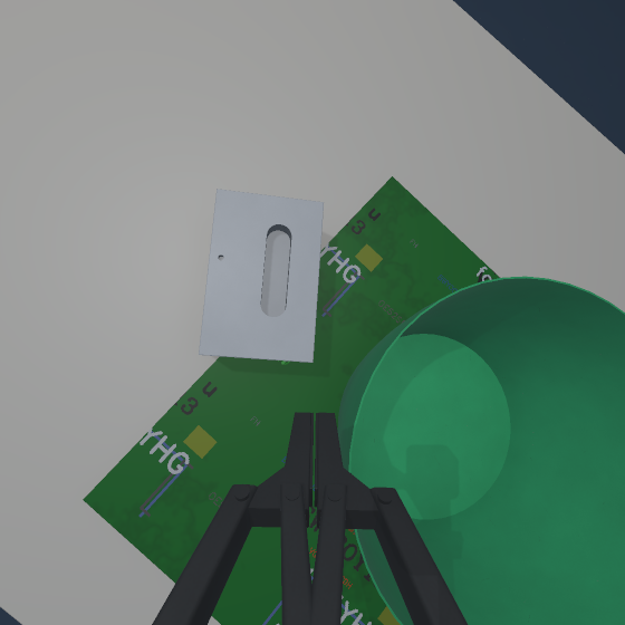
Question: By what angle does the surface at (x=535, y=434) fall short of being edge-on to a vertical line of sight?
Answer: Approx. 12°

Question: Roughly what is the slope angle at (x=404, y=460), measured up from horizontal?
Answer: Approx. 0°

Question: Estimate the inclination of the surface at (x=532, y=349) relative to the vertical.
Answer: Approx. 11°

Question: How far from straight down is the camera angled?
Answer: Approx. 10°

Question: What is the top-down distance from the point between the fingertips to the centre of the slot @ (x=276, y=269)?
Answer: Approx. 9 cm

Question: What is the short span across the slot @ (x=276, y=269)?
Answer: Approx. 2 cm

